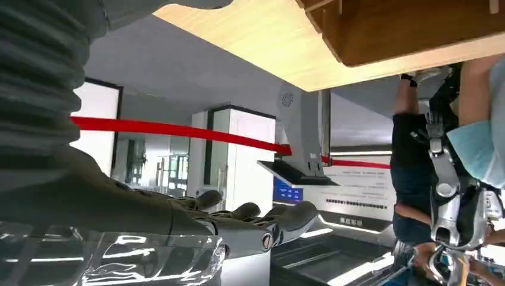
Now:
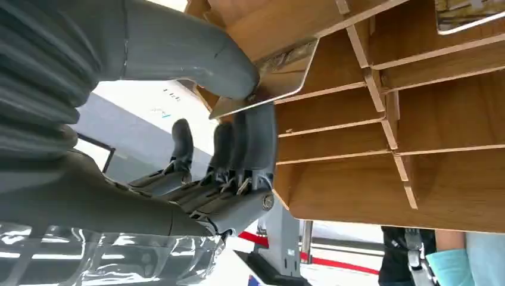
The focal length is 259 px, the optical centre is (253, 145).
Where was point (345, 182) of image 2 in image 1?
[405, 14]
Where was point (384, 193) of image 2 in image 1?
[454, 11]
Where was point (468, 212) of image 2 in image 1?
out of view
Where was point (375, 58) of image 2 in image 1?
out of view
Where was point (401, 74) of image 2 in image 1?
out of view
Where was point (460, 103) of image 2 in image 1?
out of view
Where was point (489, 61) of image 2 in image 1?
out of view
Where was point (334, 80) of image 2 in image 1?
out of view
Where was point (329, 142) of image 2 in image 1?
out of view
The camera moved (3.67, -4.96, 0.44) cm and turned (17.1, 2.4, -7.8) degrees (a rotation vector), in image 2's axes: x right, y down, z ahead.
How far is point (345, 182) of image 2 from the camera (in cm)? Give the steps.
Match in image 1: (405, 14)
Lens distortion: small
With the camera's turn undone = (405, 14) rotated by (-17.1, -2.4, 7.8) degrees = (388, 120)
Shift in y = 120 - 182 = -62 px
Pixels from centre = 120 - 145 = -25 px
Depth = (focal length × move down - pixels from centre × move ahead) / shift = (259 × (-4.96) - (-25) × 0.44) / (-62) = (-1284.64 - (-11)) / (-62) = -1273.64 / (-62) = 20.5 cm
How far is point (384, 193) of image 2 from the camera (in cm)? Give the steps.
Match in image 1: (454, 11)
Lens distortion: small
With the camera's turn undone = (454, 11) rotated by (-17.1, -2.4, 7.8) degrees = (431, 124)
Shift in y = 124 - 193 = -69 px
Pixels from centre = 124 - 145 = -21 px
Depth = (focal length × move down - pixels from centre × move ahead) / shift = (259 × (-4.96) - (-21) × 0.44) / (-69) = (-1284.64 - (-9.24)) / (-69) = -1275.4 / (-69) = 18.5 cm
